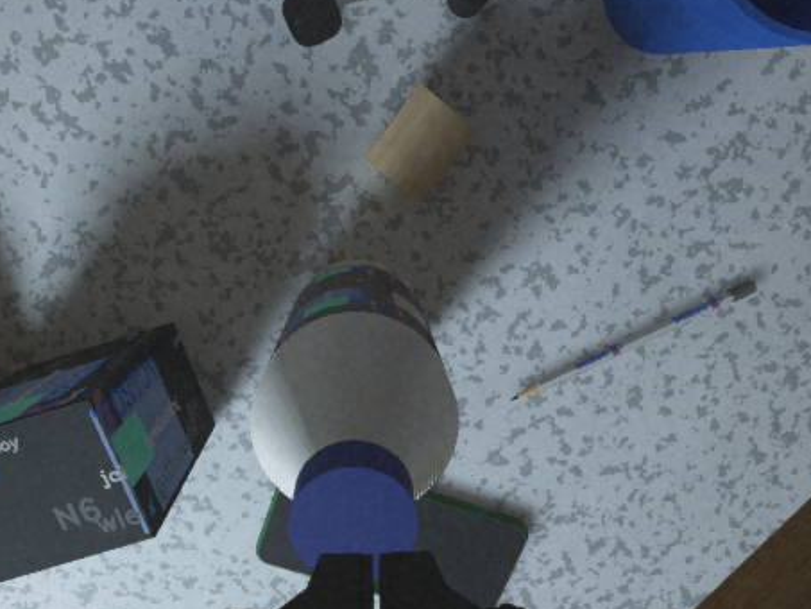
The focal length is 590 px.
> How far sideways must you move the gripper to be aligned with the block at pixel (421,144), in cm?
Right by 2.1 centimetres.
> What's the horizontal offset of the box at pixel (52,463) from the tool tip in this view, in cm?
Left by 11.4 centimetres.
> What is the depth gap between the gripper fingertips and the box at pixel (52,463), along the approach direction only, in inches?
3.4 inches.
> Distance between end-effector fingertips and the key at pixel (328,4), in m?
0.236 metres.
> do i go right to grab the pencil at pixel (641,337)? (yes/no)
Yes.
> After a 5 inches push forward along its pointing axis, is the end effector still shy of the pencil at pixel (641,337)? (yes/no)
Yes.
